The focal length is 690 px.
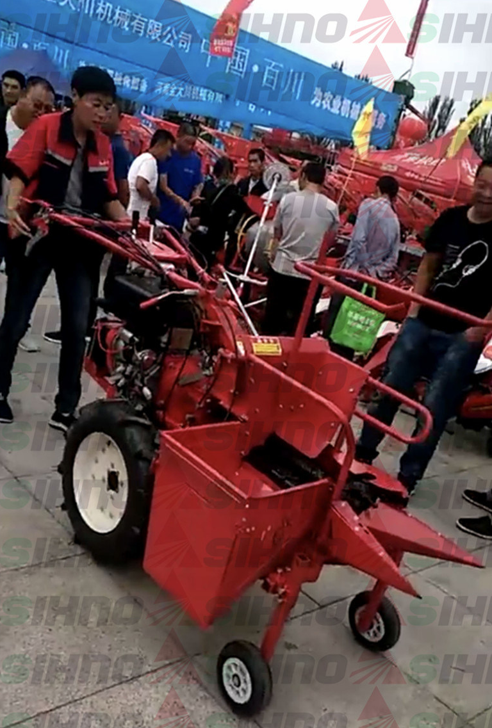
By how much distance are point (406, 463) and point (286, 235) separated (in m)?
1.22

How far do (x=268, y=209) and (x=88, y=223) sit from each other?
2.35 meters

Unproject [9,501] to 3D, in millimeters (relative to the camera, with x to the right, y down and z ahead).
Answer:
(-168, 97, 489)

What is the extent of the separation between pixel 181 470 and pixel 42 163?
77 centimetres

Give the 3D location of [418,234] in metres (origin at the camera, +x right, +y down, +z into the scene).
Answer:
(1.33, -1.00, 5.31)

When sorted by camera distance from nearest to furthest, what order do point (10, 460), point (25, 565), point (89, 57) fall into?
point (10, 460)
point (25, 565)
point (89, 57)

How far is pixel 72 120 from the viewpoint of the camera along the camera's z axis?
1.46 meters

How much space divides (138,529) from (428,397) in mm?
1104

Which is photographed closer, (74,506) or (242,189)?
(74,506)

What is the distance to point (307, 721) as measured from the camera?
135cm

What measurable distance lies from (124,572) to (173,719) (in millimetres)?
473

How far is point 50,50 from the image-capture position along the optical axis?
2.42 metres

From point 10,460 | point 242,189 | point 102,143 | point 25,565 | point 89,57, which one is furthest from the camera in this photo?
point 242,189

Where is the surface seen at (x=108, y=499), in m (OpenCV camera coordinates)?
(-0.34, 0.34, 1.72)

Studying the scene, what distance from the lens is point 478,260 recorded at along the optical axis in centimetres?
200

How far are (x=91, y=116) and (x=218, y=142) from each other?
559cm

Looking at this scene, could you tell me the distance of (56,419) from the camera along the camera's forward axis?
2096 mm

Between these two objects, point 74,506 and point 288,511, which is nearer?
point 288,511

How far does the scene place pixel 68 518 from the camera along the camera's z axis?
1733mm

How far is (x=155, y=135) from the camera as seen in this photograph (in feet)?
10.8

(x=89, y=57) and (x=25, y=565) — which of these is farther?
(x=89, y=57)

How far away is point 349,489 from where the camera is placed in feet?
5.18

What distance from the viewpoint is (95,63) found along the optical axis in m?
2.02
